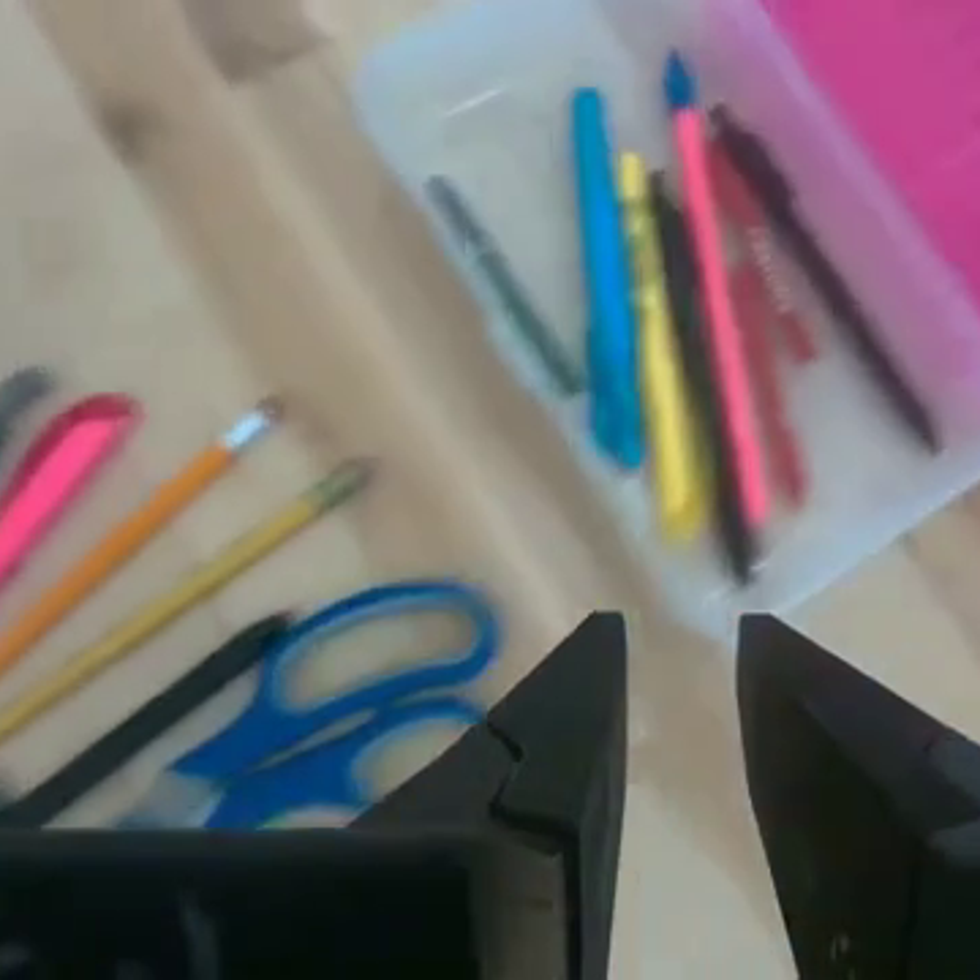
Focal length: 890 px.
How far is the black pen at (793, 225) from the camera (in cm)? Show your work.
Actual size ≈ 14.4 cm
Edges: (715, 106), (939, 448)
Size in pixels = √((939 - 715)² + (448 - 106)²) = 409 px
Depth = focal length · actual size / size in pixels = 890 · 14.4 / 409 = 31.3 cm
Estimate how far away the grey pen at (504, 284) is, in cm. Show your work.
Actual size ≈ 8.8 cm
Edges: (433, 177), (576, 392)
Size in pixels = √((576 - 433)² + (392 - 177)²) = 258 px
Depth = focal length · actual size / size in pixels = 890 · 8.8 / 258 = 30.4 cm
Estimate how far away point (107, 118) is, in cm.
29.4
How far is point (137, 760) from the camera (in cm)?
25.6
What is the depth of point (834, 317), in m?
0.309
